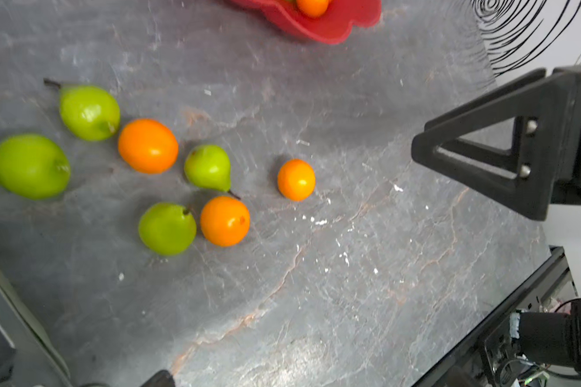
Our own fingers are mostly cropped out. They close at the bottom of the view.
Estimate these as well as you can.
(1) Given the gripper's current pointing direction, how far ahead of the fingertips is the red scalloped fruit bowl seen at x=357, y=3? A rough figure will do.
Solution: The red scalloped fruit bowl is 31 centimeters ahead.
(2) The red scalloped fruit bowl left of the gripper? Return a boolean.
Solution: false
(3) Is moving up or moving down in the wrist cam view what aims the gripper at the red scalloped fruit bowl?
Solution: Direction: up.
